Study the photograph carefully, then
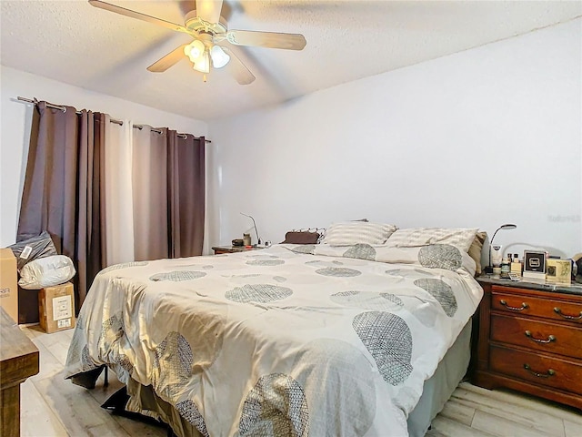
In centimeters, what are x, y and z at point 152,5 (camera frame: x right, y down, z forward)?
(-88, -135, 206)

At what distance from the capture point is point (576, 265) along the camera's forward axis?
6.59 feet

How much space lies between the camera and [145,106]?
12.8 ft

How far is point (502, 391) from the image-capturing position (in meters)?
1.95

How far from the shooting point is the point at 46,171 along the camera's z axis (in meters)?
3.05

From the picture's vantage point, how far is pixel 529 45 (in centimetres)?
231

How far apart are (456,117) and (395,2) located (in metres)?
1.06

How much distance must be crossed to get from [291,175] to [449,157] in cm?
167

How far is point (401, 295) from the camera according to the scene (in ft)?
4.53

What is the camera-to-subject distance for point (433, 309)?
4.55 feet

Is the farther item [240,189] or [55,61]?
[240,189]

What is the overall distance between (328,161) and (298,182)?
44 cm

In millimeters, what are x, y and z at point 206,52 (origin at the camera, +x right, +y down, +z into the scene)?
(-551, -1088, 2123)

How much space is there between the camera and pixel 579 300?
1.71 meters

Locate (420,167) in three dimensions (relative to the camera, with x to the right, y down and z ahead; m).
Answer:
(1.12, -0.44, 2.80)

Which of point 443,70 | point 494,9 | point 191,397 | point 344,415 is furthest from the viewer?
point 443,70

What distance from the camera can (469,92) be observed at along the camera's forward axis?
256 centimetres

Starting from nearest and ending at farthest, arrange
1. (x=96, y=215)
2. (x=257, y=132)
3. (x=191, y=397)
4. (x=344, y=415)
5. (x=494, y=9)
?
1. (x=344, y=415)
2. (x=191, y=397)
3. (x=494, y=9)
4. (x=96, y=215)
5. (x=257, y=132)

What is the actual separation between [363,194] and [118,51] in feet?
7.98

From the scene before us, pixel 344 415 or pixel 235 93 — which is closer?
pixel 344 415

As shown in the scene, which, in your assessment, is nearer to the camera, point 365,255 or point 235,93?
point 365,255

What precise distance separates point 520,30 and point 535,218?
1327mm

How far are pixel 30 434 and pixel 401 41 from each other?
3262mm
